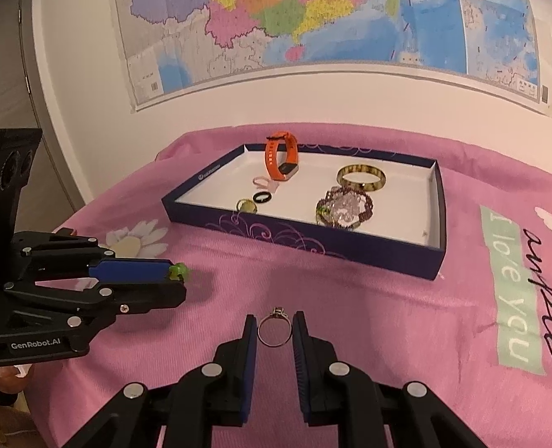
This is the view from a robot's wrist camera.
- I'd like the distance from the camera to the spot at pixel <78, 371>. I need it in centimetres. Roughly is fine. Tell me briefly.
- From the lens, the spot at pixel <78, 371> is about 13 centimetres away.
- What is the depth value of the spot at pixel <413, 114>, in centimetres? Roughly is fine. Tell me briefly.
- The spot at pixel <413, 114> lies at roughly 34 centimetres from the camera.
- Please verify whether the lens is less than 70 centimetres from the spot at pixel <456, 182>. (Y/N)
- Y
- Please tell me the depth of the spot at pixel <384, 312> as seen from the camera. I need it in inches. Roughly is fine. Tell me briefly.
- From the viewpoint of this photo, the spot at pixel <384, 312> is 6 inches away.
